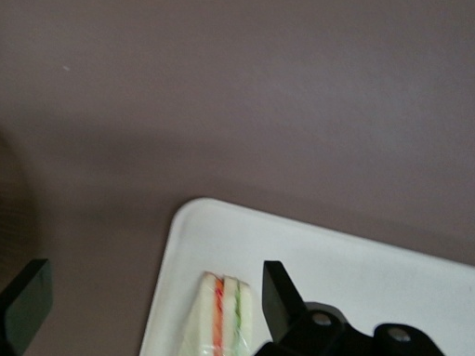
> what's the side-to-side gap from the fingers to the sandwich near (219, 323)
It's 4.5 cm to the right.
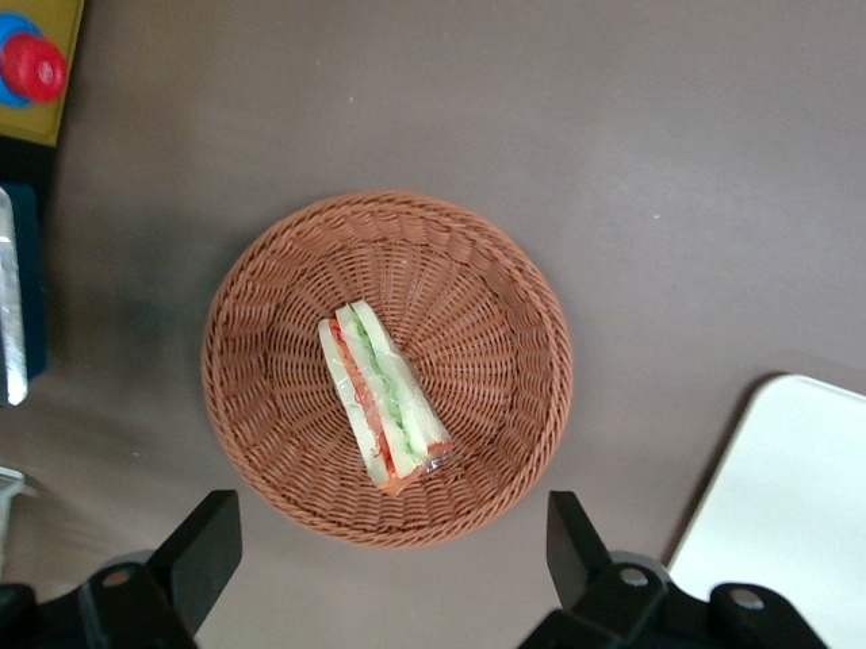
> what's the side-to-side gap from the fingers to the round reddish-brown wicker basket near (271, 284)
It's 12.0 cm to the left.
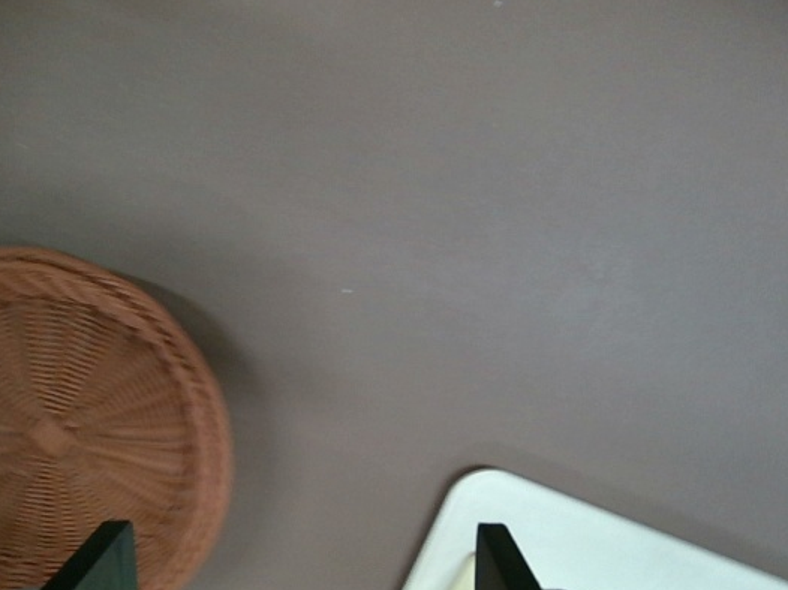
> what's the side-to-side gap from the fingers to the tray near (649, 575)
It's 26.4 cm to the right.
